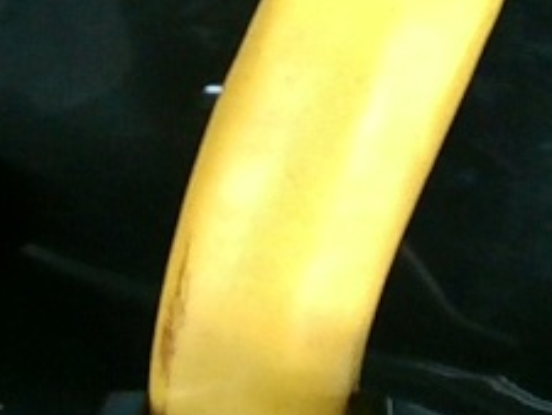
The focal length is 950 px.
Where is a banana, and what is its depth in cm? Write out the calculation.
Position in the image: (349, 77)
Opposite edges: (188, 192), (396, 248)
Apparent size = sqrt((396 - 188)^2 + (248 - 192)^2) = 215 px
True size ≈ 3.2 cm
Depth = focal length * true size / apparent size = 950 * 3.2 / 215 = 14.1 cm
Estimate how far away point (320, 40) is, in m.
0.131
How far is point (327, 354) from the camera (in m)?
0.140
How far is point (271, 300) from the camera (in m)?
0.137
